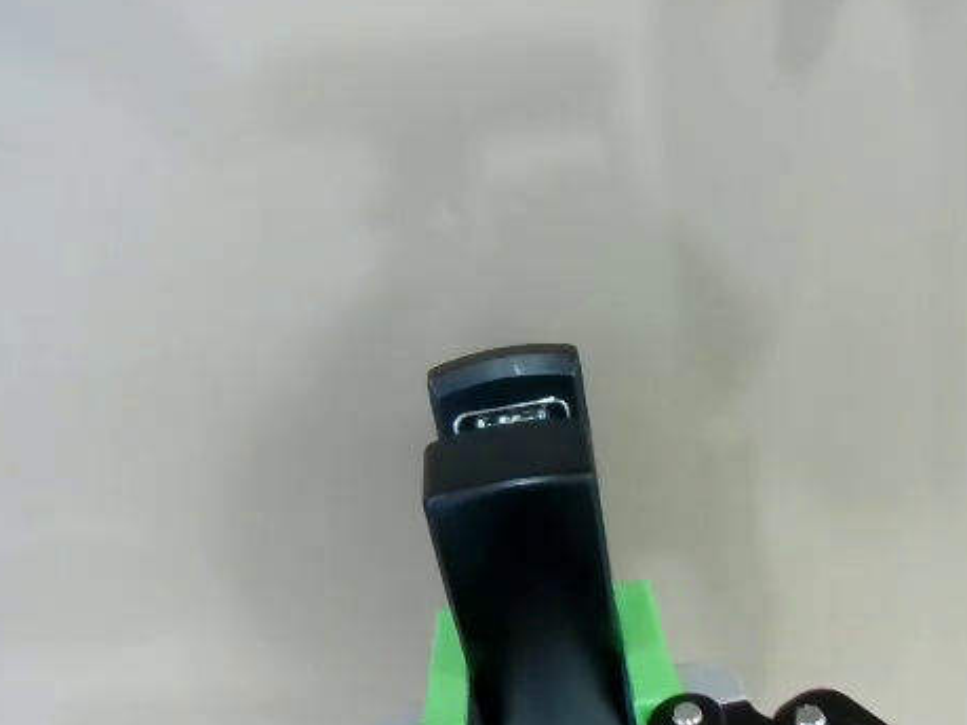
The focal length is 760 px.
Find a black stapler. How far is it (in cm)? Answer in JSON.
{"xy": [521, 540], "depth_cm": 11.7}
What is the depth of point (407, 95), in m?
0.142
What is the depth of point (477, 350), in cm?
16.0
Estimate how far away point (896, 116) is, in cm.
16.4
